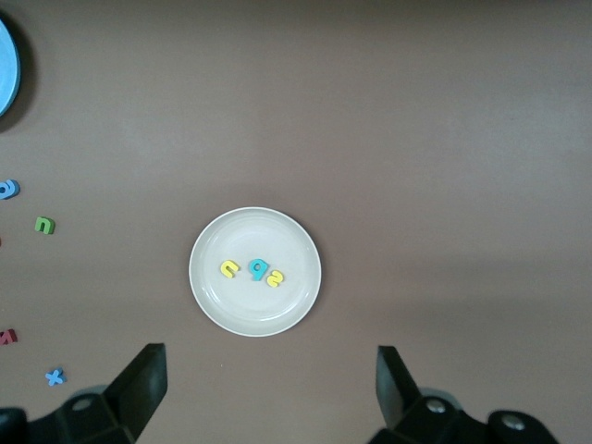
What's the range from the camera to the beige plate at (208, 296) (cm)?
Maybe 55.6 centimeters.

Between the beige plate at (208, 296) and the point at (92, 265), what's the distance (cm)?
Straight line: 19.7 centimeters.

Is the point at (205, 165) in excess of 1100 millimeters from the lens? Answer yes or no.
No

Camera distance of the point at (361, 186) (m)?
Estimated at 0.542 meters.

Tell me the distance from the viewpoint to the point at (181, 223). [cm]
Estimated at 55.8 centimeters.

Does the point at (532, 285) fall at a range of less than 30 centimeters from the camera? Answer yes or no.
No

